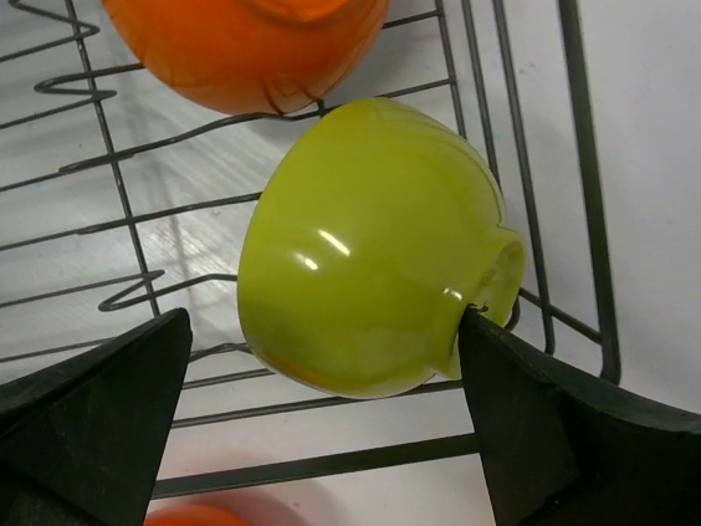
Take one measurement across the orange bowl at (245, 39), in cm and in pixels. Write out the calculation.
Actual size ≈ 8.7 cm
Edges: (126, 39), (373, 39)
Apparent size = 373 − 126 = 247 px
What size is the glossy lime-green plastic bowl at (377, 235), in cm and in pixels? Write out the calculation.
Actual size ≈ 9.1 cm
Edges: (319, 389), (448, 129)
Apparent size = √((448 − 319)² + (389 − 129)²) = 290 px
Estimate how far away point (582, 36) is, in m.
0.232
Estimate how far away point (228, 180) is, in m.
0.262
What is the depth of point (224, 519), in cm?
26.1
